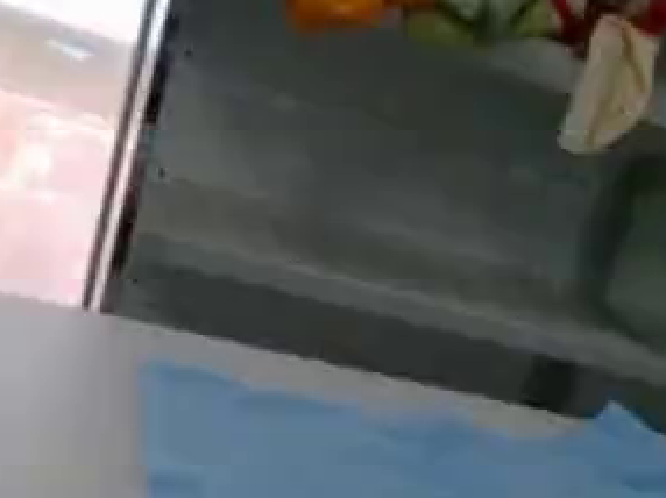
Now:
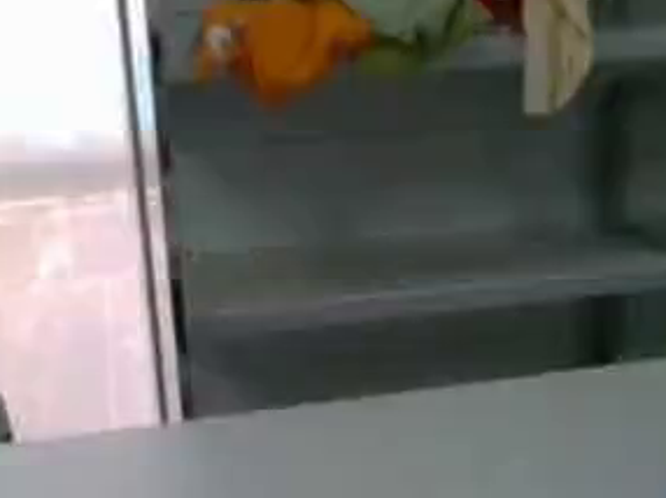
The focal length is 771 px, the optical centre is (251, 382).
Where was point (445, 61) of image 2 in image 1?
[498, 57]
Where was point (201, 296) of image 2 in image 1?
[156, 215]
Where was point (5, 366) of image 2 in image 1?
out of view
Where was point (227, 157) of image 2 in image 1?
[236, 84]
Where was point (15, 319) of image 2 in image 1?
out of view
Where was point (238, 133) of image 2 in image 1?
[257, 64]
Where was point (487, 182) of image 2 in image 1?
[488, 212]
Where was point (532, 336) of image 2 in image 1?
[476, 382]
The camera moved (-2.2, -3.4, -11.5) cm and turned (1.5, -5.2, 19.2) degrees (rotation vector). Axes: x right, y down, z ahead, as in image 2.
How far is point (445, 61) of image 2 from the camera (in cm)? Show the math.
In image 1: (498, 57)
Lens distortion: small
Corrected for the turn = (498, 57) rotated by (-1.5, 5.2, -19.2) degrees = (452, -4)
Disparity in y = -4 − 61 = -65 px
Pixels from centre = -4 − 382 = -386 px
Depth = (focal length × move down − pixels from centre × move ahead) ÷ disparity = (771 × (-3.4) − (-386) × (-11.5)) ÷ (-65) = (-2621.4 − 4439) ÷ (-65) = -7060.4 ÷ (-65) = 108.6 cm
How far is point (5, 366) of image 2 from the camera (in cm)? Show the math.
In image 1: out of view, so can't triangulate
Depth by eye ≈ 170.0 cm
